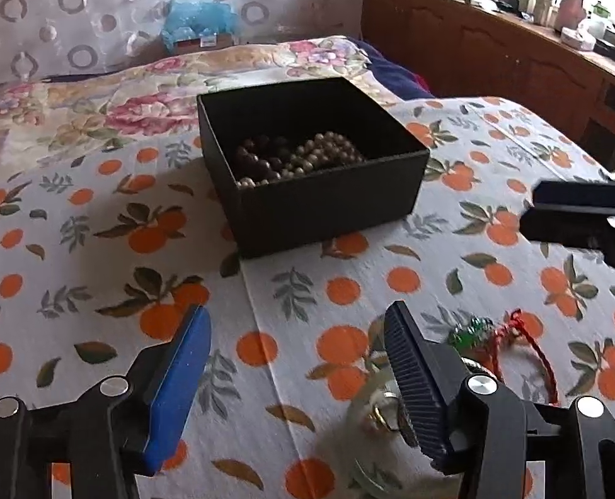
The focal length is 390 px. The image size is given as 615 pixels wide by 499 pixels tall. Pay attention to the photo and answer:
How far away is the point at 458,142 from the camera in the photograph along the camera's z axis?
359 mm

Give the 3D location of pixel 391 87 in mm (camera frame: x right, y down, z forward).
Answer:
(275, -519, 1151)

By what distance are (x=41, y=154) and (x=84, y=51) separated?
1160 mm

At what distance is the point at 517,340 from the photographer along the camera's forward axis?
0.680 feet

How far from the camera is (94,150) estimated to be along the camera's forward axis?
32.30 inches

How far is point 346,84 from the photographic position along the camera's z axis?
0.304m

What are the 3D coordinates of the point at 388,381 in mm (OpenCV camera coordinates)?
(42, 69, 189)

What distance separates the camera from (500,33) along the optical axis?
1.241 m

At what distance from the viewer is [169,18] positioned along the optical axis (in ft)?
5.388

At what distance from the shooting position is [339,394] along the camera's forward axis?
184 mm

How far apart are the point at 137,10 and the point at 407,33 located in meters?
1.407

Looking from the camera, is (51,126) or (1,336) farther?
(51,126)

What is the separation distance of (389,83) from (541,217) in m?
1.160

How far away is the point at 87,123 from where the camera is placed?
926 millimetres

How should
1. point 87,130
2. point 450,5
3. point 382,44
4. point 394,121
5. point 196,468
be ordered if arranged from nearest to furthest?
point 196,468, point 394,121, point 87,130, point 450,5, point 382,44

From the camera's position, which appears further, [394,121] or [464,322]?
[394,121]

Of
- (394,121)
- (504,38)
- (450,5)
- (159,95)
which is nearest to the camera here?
(394,121)

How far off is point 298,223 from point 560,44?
4.601ft

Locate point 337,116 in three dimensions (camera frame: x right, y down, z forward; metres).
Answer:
(0.027, -0.115, 0.323)

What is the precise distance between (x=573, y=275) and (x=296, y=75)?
1.118 meters

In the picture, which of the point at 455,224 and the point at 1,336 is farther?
the point at 455,224

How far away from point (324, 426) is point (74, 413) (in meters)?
0.132

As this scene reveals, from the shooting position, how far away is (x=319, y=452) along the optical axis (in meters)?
0.163
